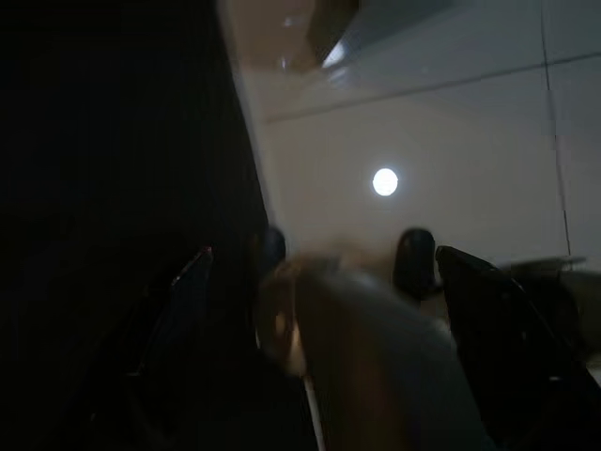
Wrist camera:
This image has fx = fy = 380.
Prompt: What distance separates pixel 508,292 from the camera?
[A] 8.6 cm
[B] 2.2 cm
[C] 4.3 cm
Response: [A]

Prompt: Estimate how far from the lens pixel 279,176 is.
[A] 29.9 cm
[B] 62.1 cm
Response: [B]

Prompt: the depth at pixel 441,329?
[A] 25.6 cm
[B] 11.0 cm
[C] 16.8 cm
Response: [B]

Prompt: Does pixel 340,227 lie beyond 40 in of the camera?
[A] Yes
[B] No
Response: [B]

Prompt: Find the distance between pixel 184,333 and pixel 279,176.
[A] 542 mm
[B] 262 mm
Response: [A]

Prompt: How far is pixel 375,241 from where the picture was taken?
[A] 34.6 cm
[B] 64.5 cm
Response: [B]

